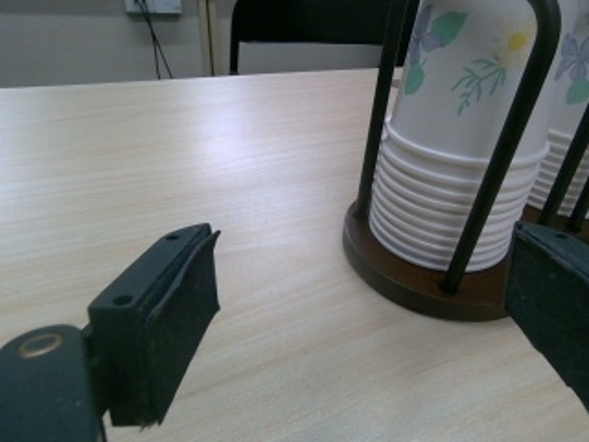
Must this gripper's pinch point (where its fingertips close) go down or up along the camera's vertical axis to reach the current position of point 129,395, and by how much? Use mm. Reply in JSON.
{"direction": "down", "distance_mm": 21}

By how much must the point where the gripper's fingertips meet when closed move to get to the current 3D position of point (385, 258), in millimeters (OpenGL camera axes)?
(26, -10, -74)

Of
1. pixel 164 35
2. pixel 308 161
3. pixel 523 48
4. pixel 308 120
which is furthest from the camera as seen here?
pixel 164 35

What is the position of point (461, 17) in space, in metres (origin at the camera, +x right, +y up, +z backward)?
(0.058, 0.071, -0.135)

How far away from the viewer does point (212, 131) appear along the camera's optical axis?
0.344 meters

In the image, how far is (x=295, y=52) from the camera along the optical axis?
1490mm

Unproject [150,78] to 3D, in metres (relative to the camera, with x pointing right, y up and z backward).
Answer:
(-0.502, 0.499, -1.431)

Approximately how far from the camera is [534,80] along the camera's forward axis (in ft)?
0.375

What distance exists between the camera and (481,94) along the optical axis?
14.0 centimetres

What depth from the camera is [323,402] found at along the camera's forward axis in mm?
141

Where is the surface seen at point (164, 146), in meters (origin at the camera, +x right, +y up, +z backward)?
(-0.099, 0.057, -0.314)

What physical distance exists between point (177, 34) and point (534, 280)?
1.527 meters

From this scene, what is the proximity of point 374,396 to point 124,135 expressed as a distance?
28.1 cm

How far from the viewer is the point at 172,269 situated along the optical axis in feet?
0.256

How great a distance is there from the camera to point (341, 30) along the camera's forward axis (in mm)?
991

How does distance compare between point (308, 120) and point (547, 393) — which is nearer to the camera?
point (547, 393)

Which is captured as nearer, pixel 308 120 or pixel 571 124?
pixel 571 124

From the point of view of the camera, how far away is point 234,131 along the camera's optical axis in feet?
1.135

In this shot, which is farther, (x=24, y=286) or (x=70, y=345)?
(x=24, y=286)

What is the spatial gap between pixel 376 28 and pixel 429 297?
1002mm

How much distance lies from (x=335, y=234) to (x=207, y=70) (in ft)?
4.684

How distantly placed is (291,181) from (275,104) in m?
0.165

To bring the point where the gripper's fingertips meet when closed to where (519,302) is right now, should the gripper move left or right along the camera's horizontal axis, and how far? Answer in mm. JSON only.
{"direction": "right", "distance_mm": 34}

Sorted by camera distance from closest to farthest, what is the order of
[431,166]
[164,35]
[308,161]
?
[431,166] < [308,161] < [164,35]

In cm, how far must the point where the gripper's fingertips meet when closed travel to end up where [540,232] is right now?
4.7

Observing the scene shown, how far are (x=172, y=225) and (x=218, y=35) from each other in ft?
4.582

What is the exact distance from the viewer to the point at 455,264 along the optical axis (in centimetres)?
16.0
